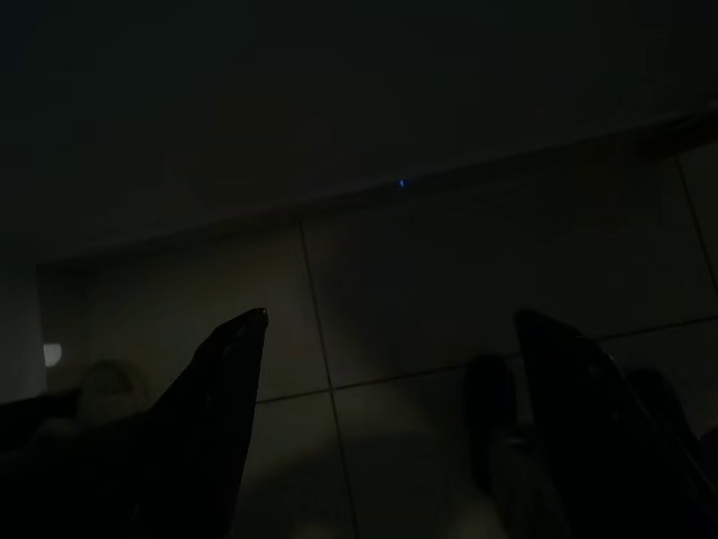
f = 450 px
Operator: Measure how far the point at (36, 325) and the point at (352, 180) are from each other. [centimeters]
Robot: around 49.8 cm
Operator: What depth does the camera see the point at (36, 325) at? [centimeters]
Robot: around 63.7 cm
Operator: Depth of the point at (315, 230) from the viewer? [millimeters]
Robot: around 685 mm
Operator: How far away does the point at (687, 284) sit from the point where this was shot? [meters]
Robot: around 0.617 m
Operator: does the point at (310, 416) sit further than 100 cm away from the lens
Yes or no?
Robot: no
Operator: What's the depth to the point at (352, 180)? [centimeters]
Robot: around 61.5 cm
